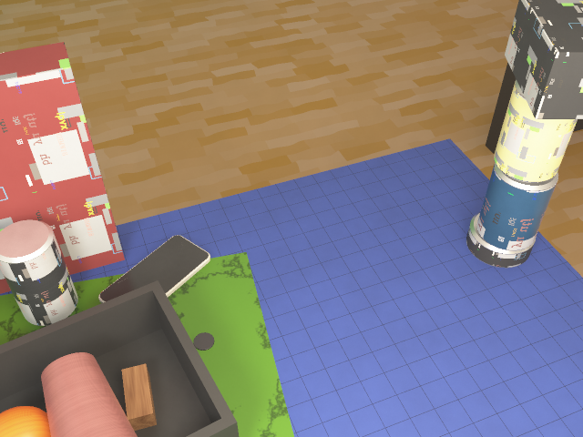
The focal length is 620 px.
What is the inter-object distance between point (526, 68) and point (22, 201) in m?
0.570

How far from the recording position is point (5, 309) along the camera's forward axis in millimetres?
770

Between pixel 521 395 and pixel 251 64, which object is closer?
pixel 521 395

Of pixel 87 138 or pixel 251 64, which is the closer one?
pixel 87 138

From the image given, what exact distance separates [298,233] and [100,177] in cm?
27.9

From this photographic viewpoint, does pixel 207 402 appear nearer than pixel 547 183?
Yes

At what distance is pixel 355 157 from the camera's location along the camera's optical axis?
2257 mm

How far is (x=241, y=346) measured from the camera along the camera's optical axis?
0.732 metres

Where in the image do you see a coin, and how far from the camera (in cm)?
(203, 341), 73.4 cm

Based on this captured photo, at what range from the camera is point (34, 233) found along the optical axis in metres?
0.694

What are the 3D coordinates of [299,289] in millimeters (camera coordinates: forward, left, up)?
(795, -10, -90)

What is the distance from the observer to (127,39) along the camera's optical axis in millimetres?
2878

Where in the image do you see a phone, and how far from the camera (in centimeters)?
(161, 267), 80.9 centimeters

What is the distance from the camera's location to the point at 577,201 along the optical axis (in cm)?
208.5

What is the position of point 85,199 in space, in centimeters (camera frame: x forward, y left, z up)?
(74.0, 24.5, 2.2)

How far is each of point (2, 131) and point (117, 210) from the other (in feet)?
4.723

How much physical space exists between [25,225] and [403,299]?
458 millimetres

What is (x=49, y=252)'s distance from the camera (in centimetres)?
68.9

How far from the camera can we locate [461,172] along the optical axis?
0.960 metres
